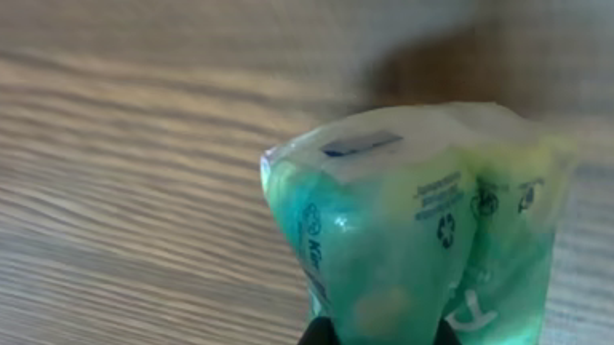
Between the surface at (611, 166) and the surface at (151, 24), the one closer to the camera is the surface at (611, 166).
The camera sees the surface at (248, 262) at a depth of 18cm.
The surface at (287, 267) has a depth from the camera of 17cm.
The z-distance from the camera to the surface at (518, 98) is 13cm.
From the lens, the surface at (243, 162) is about 17cm away.
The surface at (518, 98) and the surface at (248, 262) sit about 10cm from each other.
